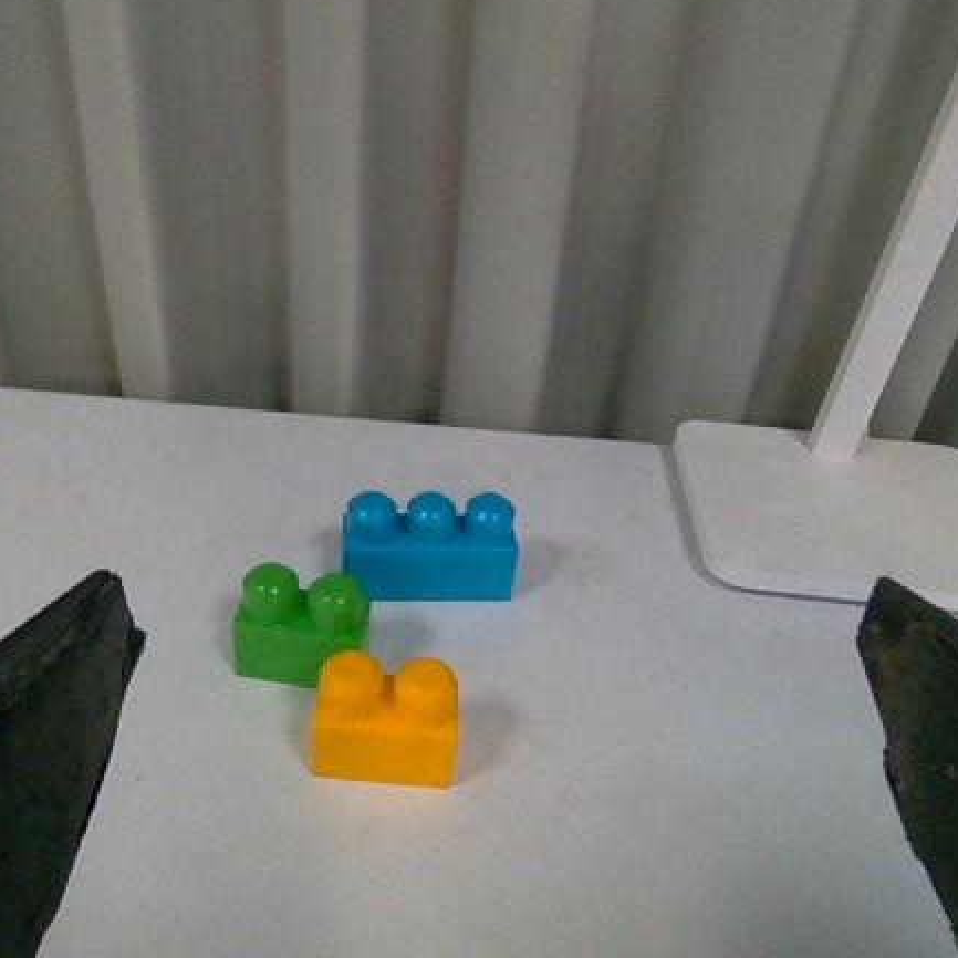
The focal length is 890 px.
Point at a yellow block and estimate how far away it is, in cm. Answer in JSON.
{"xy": [383, 726], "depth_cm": 38.4}
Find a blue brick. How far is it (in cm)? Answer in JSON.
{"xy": [428, 549], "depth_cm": 48.1}
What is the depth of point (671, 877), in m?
0.37
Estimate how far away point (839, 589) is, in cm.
52.1
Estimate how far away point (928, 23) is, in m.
0.56
